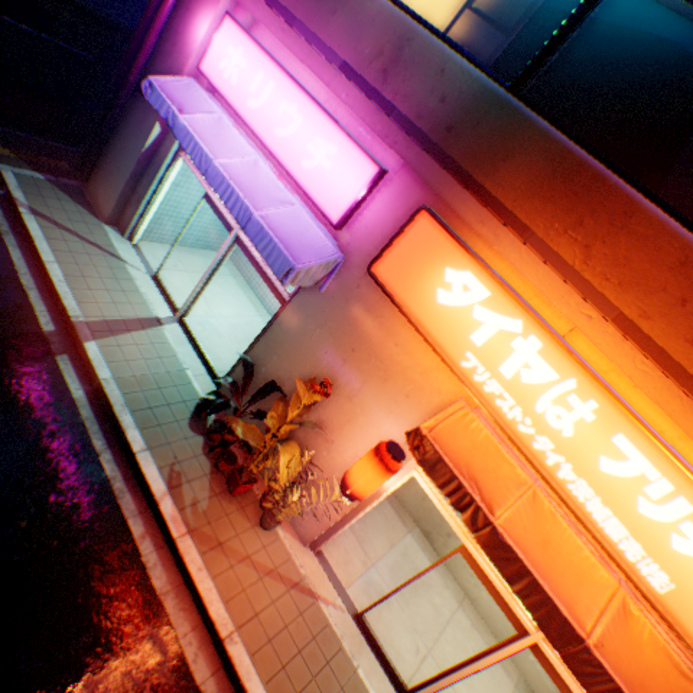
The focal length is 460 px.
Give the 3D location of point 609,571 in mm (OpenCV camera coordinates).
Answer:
(2900, 2457, 5416)

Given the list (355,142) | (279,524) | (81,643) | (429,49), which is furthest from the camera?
(279,524)

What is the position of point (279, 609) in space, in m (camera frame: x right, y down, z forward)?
(-0.96, 3.69, 6.76)

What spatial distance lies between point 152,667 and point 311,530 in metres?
2.84

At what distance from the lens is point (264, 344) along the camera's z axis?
7998mm

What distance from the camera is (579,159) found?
197 inches

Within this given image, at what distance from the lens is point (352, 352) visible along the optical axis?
704 cm

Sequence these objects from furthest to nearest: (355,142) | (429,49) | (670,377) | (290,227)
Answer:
(290,227) → (355,142) → (429,49) → (670,377)

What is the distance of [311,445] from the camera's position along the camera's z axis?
7580 mm

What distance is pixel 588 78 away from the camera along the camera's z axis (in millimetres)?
5459

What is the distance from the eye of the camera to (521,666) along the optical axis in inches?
360

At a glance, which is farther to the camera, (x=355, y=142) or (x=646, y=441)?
(x=355, y=142)

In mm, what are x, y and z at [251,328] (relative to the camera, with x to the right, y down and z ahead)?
(-2289, -462, 11024)

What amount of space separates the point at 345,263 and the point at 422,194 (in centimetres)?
153

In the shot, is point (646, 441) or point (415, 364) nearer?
point (646, 441)

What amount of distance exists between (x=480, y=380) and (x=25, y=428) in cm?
610

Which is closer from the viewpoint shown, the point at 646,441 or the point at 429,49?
the point at 646,441

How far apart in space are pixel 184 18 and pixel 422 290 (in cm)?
716

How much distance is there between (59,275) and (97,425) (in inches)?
123

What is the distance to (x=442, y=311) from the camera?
238 inches

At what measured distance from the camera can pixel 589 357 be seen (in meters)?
5.59

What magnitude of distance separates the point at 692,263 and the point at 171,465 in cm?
706

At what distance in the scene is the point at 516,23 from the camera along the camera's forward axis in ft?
19.0
